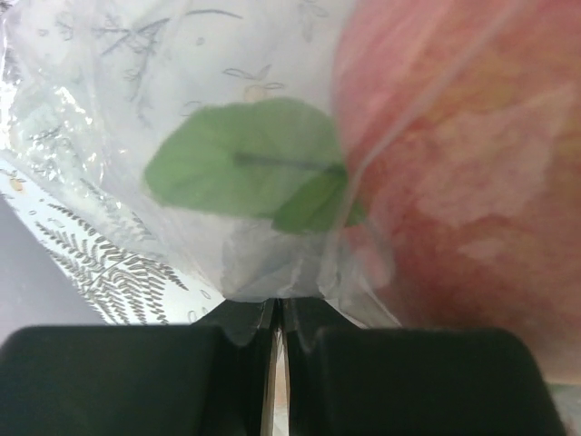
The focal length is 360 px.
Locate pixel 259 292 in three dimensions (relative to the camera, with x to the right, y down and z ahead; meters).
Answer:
(-0.007, 0.020, 0.102)

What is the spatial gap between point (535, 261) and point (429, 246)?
0.03m

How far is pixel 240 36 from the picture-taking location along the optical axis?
0.364 feet

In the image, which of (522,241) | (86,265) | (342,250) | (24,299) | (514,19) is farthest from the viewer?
(24,299)

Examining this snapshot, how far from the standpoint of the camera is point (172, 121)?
5.46 inches

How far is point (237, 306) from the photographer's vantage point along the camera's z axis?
0.298ft

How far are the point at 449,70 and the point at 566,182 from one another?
43 millimetres

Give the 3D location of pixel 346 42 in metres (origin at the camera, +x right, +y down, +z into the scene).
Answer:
(0.018, -0.050, 0.100)

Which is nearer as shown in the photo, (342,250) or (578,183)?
(578,183)

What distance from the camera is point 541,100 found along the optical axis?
88mm

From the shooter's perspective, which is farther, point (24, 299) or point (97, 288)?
point (24, 299)

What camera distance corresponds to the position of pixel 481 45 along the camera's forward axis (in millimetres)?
88

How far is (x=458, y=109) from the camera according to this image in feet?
0.32

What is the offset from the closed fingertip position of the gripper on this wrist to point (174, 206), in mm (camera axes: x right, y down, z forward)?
(-50, -25, 18)

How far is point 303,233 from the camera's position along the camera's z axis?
0.467ft

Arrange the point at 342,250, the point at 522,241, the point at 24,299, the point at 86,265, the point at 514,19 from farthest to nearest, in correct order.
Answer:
the point at 24,299 → the point at 86,265 → the point at 342,250 → the point at 522,241 → the point at 514,19

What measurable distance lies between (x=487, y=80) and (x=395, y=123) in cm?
2.5

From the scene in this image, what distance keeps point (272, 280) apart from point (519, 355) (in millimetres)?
85

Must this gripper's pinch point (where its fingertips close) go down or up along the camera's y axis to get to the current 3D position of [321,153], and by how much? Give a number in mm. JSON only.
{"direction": "up", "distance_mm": 41}

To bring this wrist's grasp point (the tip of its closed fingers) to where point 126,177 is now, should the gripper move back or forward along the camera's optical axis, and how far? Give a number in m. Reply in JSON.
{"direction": "forward", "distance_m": 0.018}

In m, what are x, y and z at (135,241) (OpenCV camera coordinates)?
(-0.079, 0.011, 0.190)

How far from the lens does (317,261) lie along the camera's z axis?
0.478 ft

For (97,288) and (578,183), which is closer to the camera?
(578,183)

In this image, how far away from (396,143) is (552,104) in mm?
39

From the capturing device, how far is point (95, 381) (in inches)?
1.20

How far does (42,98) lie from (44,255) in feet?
0.41

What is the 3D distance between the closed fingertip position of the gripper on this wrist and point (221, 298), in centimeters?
5.0
